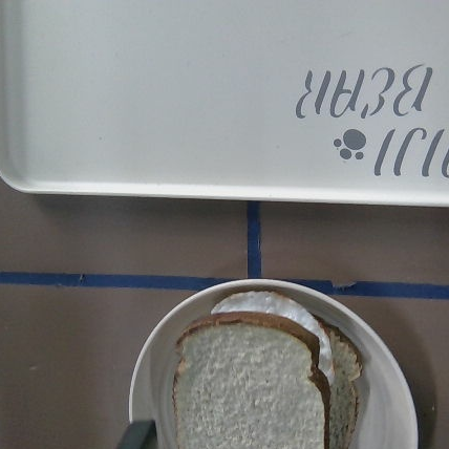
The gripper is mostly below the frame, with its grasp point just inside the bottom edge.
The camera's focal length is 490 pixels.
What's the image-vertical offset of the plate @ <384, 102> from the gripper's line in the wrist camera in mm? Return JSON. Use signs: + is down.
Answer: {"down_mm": -134}
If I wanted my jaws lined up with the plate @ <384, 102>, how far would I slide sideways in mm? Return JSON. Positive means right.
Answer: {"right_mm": 62}
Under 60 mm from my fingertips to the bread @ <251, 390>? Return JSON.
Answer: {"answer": false}
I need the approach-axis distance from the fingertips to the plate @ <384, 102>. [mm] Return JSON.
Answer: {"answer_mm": 162}
